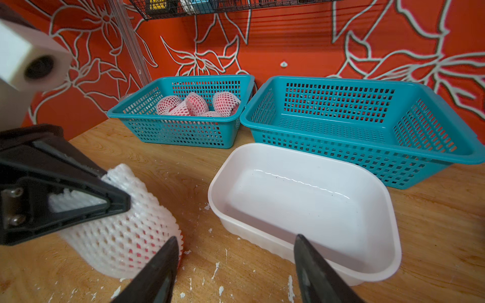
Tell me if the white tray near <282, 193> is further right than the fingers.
Yes
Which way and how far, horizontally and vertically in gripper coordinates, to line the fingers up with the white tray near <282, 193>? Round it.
Shift 3 in right and 5 in down.
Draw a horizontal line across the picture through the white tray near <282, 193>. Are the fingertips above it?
No.
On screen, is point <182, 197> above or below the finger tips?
Point <182, 197> appears above the finger tips in the photo.
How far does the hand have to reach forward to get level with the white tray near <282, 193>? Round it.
The white tray near <282, 193>: 8 in.
